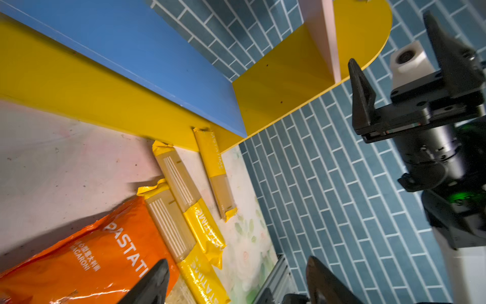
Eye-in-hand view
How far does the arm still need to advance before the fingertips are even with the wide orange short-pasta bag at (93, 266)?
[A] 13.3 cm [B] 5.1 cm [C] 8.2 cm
[C] 8.2 cm
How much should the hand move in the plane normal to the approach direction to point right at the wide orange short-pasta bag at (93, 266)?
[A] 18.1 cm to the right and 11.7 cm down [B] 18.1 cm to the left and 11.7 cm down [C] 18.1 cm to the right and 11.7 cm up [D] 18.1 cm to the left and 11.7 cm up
[B] 18.1 cm to the left and 11.7 cm down
